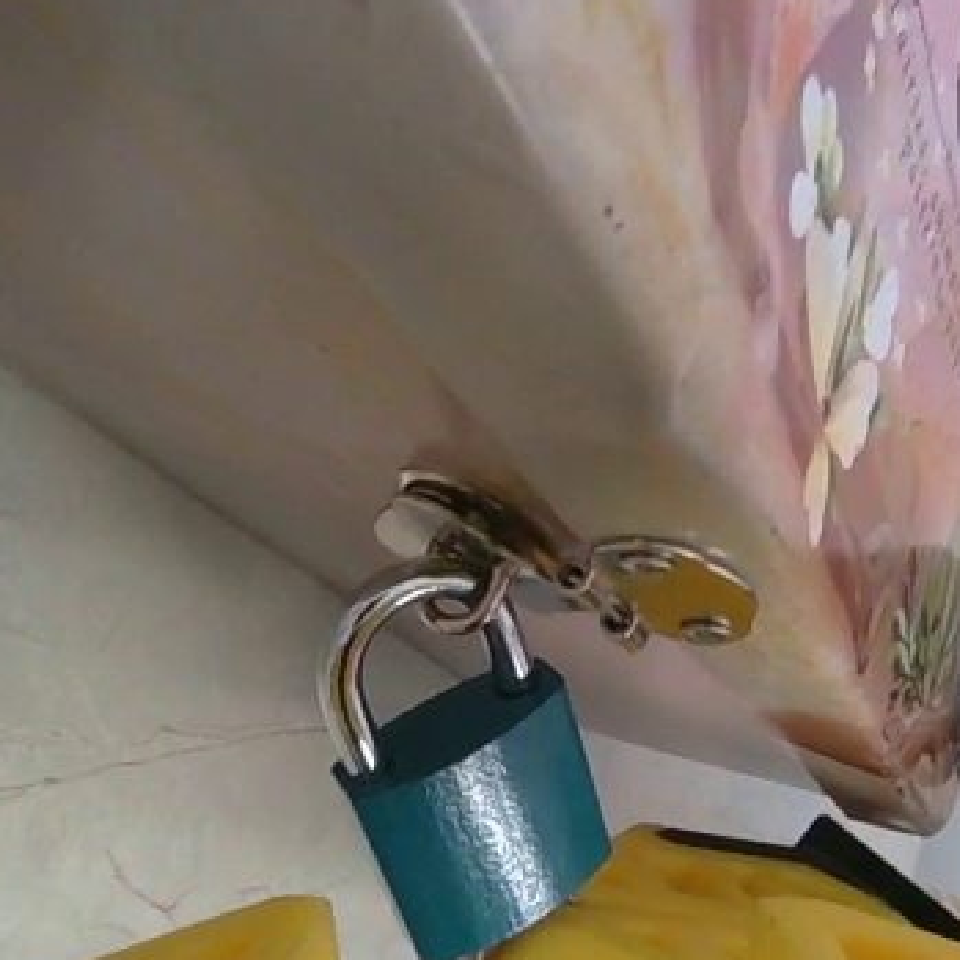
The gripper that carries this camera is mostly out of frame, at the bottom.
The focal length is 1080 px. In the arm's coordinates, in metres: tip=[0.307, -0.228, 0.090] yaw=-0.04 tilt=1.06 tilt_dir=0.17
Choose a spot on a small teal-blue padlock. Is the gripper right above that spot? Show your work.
Small teal-blue padlock: at (474, 801)
Spot straight below the gripper: (14, 768)
Error right in the picture ≈ 0.011 m
Error up in the picture ≈ 0.006 m (measured parallel to the ground, though from here the point appears below the landing spot)
Picture right, in the arm's axes = (cos(yaw), sin(yaw)) = (cos(-0.04), sin(-0.04)) = (0.999, -0.040)
Picture up, in the arm's axes = (-sin(yaw), cos(yaw)) = (0.040, 0.999)
Move = error right · picture right + error up · picture up = 0.011 · (0.999, -0.040) + 0.006 · (0.040, 0.999) = (0.011, 0.006) m
New position = tip + move = (0.307, -0.228) + (0.011, 0.006) = (0.318, -0.222) m
Length of the move = √(0.011² + 0.006²) = 0.013 m
Lined up (within 0.02 m)? 0.013 < 0.02, so yes
